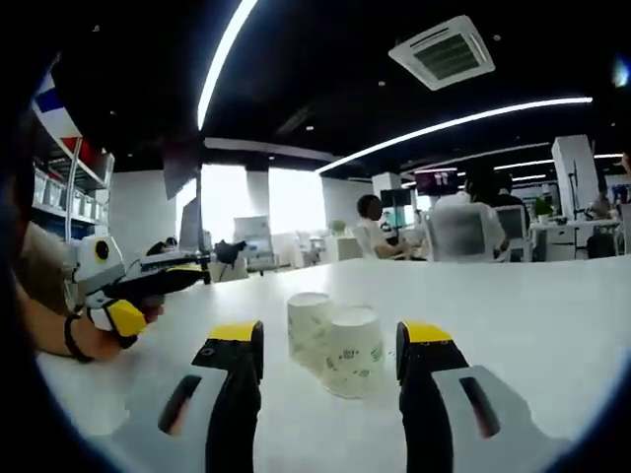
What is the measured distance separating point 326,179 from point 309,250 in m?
2.60

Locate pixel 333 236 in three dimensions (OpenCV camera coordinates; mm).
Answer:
(142, 143, 4194)

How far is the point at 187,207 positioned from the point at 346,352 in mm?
1004

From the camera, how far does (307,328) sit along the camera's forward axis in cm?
21.4

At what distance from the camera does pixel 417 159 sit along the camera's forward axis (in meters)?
5.32

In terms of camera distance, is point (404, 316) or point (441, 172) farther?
point (441, 172)

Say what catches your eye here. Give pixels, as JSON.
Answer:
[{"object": "white tabletop", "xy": [552, 315]}]

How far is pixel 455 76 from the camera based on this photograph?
152.9cm

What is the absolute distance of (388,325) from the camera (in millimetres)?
311

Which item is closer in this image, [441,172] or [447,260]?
[447,260]

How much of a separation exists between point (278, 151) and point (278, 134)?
55.5cm

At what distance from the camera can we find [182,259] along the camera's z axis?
0.66 metres

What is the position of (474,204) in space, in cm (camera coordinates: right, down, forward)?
(77.0, -12.7, 88.6)

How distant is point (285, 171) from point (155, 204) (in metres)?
3.50

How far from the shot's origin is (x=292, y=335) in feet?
0.72

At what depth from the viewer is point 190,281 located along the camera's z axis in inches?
7.53

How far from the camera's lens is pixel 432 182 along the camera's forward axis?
8.117 ft

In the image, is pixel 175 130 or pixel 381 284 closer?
pixel 381 284
